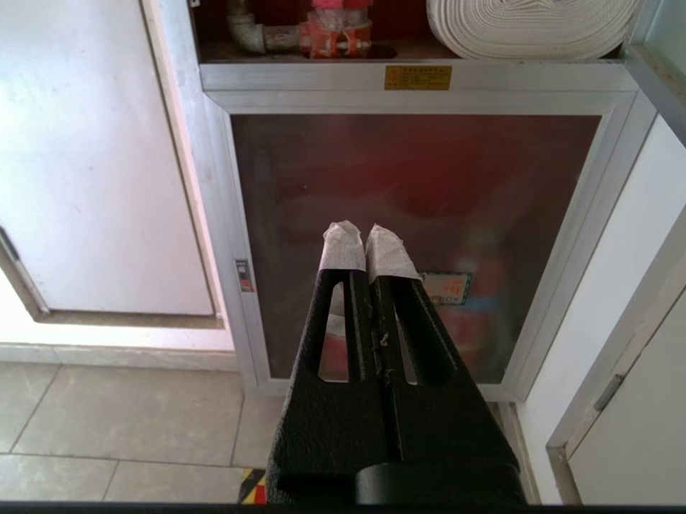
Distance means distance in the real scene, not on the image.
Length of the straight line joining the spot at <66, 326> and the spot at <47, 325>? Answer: Looks like 5.8 centimeters.
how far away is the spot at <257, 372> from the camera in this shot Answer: Its depth is about 111.7 centimeters.
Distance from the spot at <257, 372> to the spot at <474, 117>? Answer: Roughly 75.8 centimeters.
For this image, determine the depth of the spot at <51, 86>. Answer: 90.2 centimeters, roughly.
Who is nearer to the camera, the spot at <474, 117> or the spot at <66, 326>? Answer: Should be the spot at <474, 117>.
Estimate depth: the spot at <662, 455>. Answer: It's about 70.0 centimeters away.
